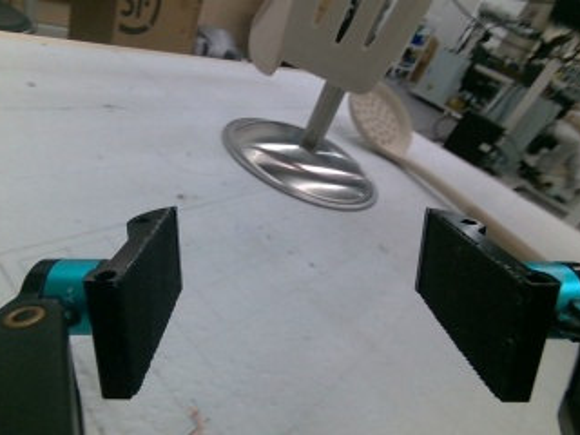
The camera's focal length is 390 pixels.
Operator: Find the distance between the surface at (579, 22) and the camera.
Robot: ~33.7 cm.
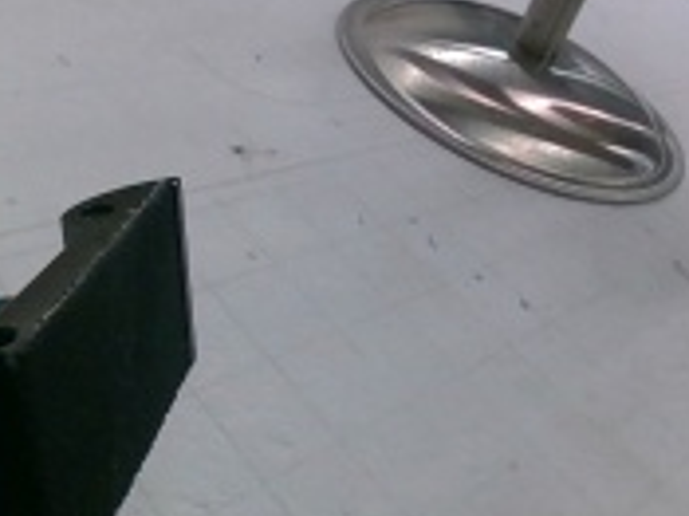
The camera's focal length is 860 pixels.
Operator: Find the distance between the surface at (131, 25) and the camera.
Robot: ~27.4 cm.
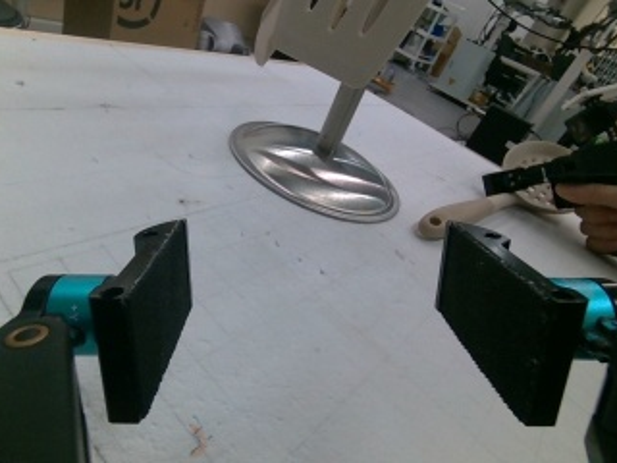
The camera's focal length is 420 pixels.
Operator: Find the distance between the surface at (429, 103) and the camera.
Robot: ~361.9 cm.
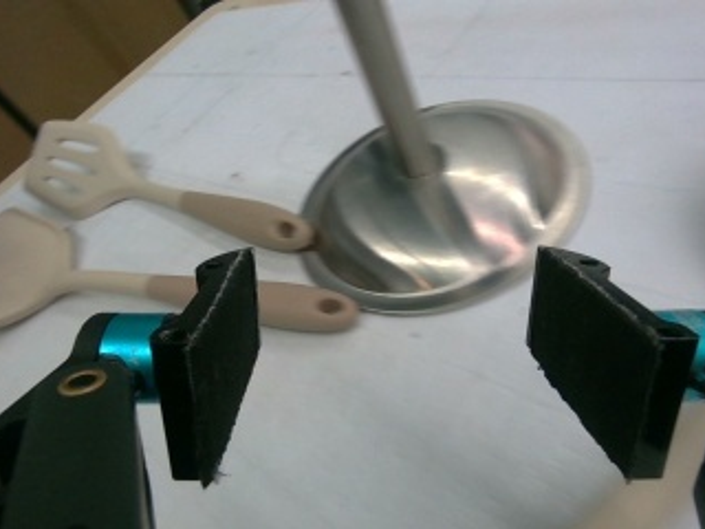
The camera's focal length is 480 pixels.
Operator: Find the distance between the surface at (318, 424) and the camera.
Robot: ~18.8 cm.
